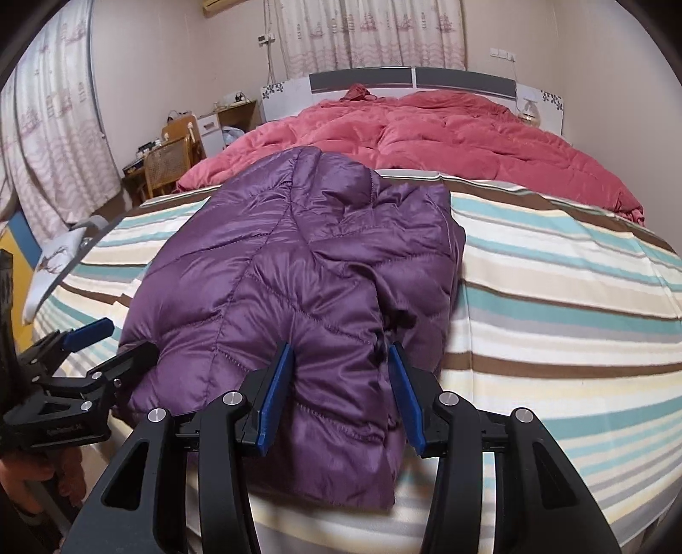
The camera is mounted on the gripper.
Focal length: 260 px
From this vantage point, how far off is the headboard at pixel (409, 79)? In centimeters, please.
166.2 cm
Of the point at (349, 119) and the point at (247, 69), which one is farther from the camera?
the point at (247, 69)
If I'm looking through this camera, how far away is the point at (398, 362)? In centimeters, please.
9.6 cm
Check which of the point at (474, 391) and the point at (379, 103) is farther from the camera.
the point at (379, 103)
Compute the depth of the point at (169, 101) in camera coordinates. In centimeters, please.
155.6 cm
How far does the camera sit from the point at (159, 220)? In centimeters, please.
48.1 cm
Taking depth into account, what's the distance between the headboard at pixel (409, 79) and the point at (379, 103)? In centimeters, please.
56.5 cm
